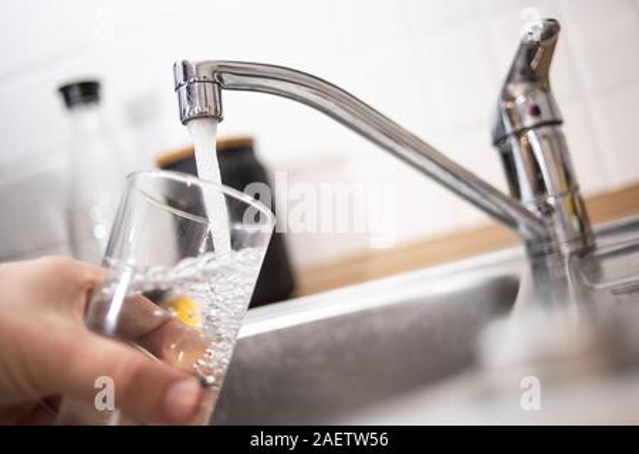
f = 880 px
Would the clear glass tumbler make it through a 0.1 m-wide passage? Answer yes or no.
yes
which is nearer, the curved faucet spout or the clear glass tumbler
the clear glass tumbler
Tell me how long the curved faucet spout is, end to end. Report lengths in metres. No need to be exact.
0.24 m
